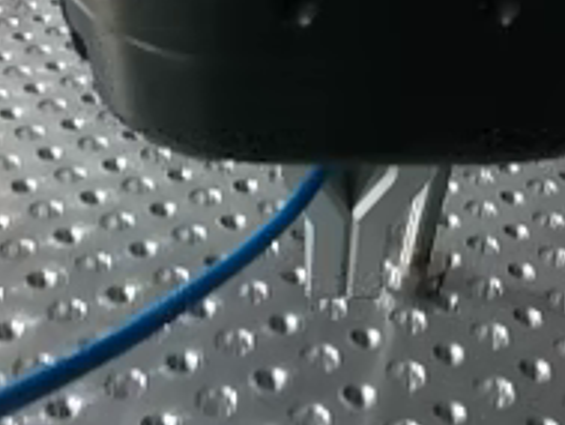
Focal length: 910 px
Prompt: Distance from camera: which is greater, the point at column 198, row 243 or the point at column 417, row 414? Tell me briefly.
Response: Looks like the point at column 198, row 243.

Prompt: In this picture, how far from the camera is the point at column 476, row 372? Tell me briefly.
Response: Maybe 209 mm.

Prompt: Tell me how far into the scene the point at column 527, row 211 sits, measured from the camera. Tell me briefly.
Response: Estimated at 273 mm.

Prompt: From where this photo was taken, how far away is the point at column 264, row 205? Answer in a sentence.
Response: It's about 261 mm away.

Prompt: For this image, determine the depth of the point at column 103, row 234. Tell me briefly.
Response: Roughly 239 mm.

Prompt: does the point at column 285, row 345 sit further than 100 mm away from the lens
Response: yep

